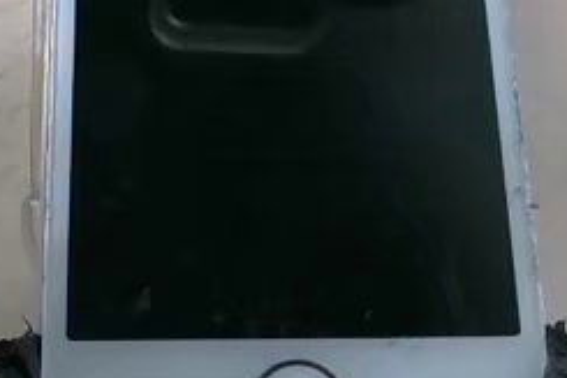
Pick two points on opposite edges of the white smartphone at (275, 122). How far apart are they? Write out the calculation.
Real size ≈ 5.4 cm
Endpoints: (40, 122), (517, 122)
Apparent size = 517 − 40 = 477 px
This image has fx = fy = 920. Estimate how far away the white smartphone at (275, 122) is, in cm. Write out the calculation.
Depth = focal length × real size ÷ apparent size = 920 × 5.4 ÷ 477 = 10.4 cm
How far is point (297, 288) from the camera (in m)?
0.10
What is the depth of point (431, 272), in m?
0.10
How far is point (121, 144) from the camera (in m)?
0.10
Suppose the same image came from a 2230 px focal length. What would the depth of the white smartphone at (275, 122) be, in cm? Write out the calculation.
Depth = focal length × real size ÷ apparent size = 2230 × 5.4 ÷ 477 = 25.2 cm
